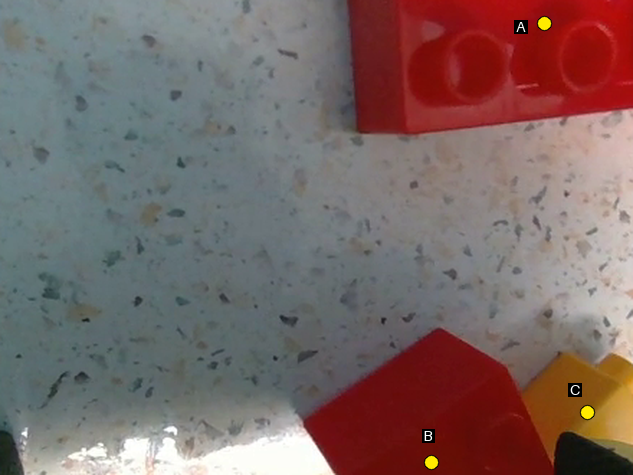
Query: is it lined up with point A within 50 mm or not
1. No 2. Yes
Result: 1
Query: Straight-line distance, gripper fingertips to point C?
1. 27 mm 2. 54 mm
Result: 2
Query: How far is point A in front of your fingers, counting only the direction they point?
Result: 14 mm
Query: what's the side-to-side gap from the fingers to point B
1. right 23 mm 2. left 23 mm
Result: 1
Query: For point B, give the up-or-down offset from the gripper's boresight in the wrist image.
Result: Up 5 mm
